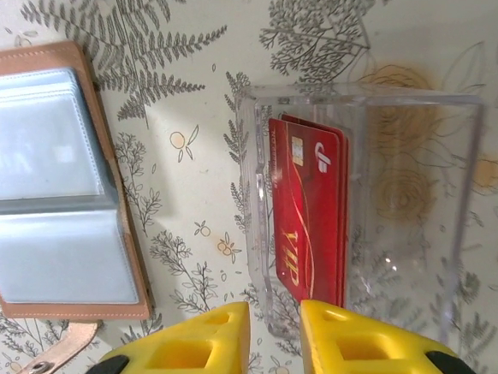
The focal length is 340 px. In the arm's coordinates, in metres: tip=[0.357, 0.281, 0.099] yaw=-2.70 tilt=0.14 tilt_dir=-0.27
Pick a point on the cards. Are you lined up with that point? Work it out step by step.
Cards: at (310, 215)
Going straight down, the gripper lands at: (287, 222)
Offset right in the picture ≈ 0.010 m
Offset up in the picture ≈ 0.010 m
Picture right, in the arm's axes = (cos(yaw), sin(yaw)) = (cos(-2.70), sin(-2.70)) = (-0.904, -0.427)
Picture up, in the arm's axes = (-sin(yaw), cos(yaw)) = (0.427, -0.904)
Move = offset right × picture right + offset up × picture up = 0.010 × (-0.904, -0.427) + 0.010 × (0.427, -0.904) = (-0.005, -0.013) m
Target = tip + move = (0.357, 0.281) + (-0.005, -0.013) = (0.352, 0.268) m
Length of the move = √((-0.005)² + (-0.013)²) = 0.014 m
Lined up (within 0.02 m)? 0.014 < 0.02, so yes
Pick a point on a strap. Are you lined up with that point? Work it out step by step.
Strap: at (55, 356)
Going straight down, the gripper lands at: (287, 222)
Offset right in the picture ≈ -0.138 m
Offset up in the picture ≈ -0.093 m
Picture right, in the arm's axes = (cos(yaw), sin(yaw)) = (cos(-2.70), sin(-2.70)) = (-0.904, -0.427)
Picture up, in the arm's axes = (-sin(yaw), cos(yaw)) = (0.427, -0.904)
Move = offset right × picture right + offset up × picture up = -0.138 × (-0.904, -0.427) + (-0.093) × (0.427, -0.904) = (0.085, 0.143) m
Target = tip + move = (0.357, 0.281) + (0.085, 0.143) = (0.442, 0.424) m
Length of the move = √(0.085² + 0.143²) = 0.166 m
Lined up (within 0.02 m)? 0.166 ≥ 0.02, so no
